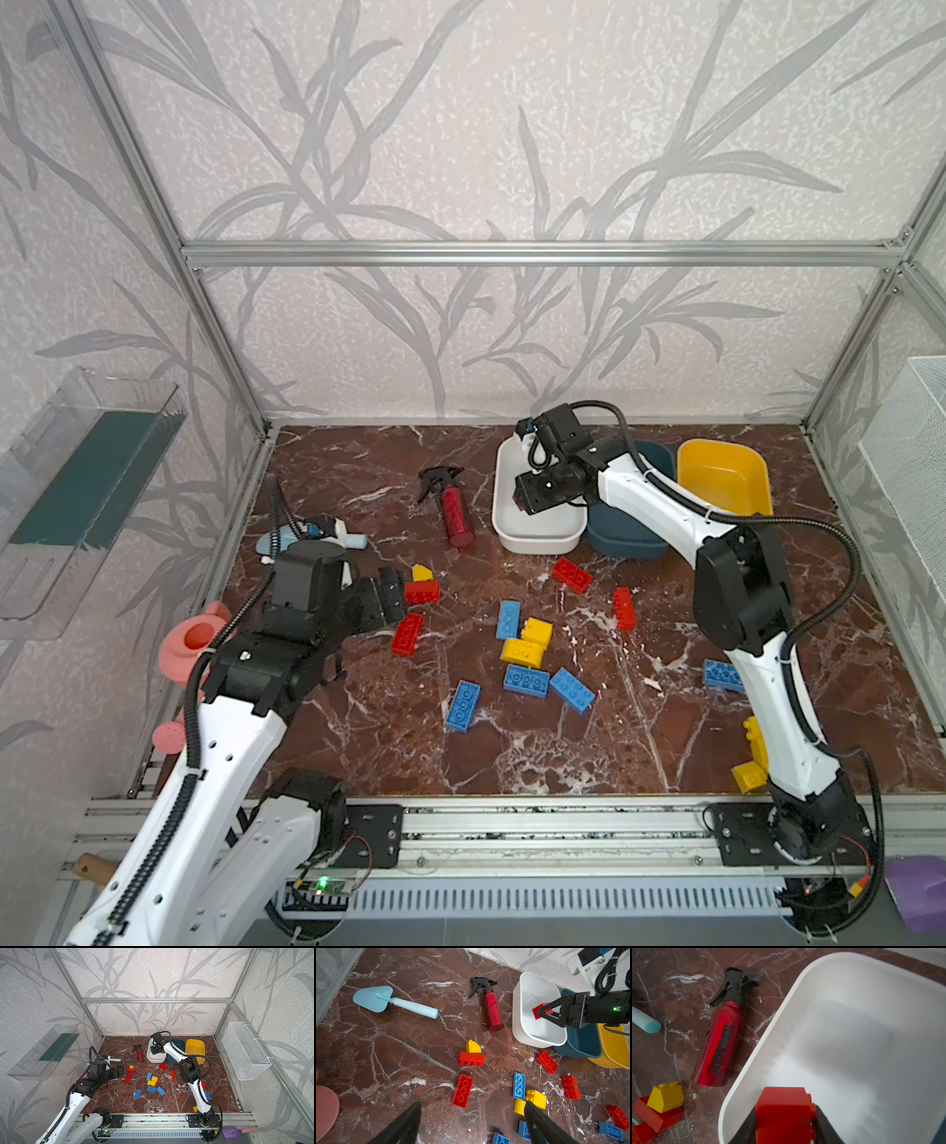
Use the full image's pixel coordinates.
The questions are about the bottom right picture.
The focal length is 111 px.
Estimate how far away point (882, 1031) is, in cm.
15.5
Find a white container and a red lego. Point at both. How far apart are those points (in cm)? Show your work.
White container: pixel (869, 1033), depth ≈ 15.9 cm
Red lego: pixel (783, 1107), depth ≈ 7.5 cm
Offset across the image ≈ 13.6 cm
Depth offset = 15.9 − 7.5 = 8.4 cm
Distance = √(offset across the image² + depth offset²) = √(13.6² + 8.4²) = 16.0 cm
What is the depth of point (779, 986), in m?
0.20
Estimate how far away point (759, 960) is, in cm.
21.2
